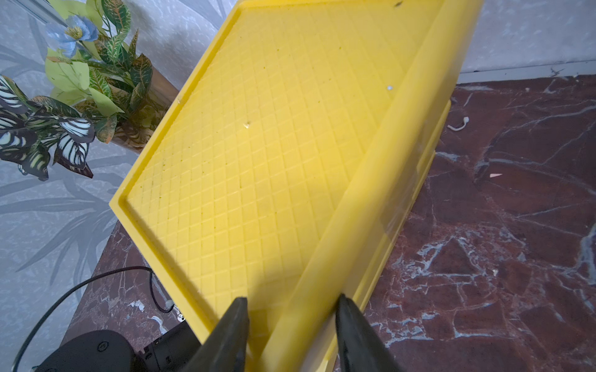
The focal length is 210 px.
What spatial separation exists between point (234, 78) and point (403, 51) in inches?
4.52

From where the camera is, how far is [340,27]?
0.126m

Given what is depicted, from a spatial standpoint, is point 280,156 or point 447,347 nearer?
point 280,156

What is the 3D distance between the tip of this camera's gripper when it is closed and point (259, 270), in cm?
2.2

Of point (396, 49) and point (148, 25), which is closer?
point (396, 49)

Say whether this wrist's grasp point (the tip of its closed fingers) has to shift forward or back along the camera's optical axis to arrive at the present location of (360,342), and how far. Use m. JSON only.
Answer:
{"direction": "back", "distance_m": 0.028}

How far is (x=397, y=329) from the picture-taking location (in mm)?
248

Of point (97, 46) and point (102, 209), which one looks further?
point (102, 209)

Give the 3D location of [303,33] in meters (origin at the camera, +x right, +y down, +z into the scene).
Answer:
(0.008, -0.097, 0.140)

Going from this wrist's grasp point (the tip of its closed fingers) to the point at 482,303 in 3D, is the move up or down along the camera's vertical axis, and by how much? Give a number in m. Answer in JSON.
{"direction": "down", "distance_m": 0.067}

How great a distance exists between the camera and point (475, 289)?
231 millimetres

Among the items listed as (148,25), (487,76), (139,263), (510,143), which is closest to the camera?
(510,143)

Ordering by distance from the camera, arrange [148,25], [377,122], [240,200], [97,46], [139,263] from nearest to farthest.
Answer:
[377,122]
[240,200]
[97,46]
[148,25]
[139,263]

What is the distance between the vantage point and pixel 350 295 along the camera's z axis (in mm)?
90

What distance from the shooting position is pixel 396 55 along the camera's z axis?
0.102m

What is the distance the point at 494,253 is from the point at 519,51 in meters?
0.259

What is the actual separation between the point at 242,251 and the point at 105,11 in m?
0.492

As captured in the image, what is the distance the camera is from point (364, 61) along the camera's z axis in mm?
110

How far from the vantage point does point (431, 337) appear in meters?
0.234

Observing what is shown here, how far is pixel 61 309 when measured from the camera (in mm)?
542

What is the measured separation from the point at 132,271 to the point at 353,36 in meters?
0.593

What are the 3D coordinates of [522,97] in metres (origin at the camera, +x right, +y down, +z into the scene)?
(0.298, -0.108, 0.269)

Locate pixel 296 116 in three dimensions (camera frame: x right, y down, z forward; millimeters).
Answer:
(3, -38, 121)

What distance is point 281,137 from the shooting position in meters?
0.121

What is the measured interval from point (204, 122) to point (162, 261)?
0.095 meters

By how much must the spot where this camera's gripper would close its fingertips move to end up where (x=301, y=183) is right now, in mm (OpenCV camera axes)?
(4, -52, 11)

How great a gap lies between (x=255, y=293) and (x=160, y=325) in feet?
1.385
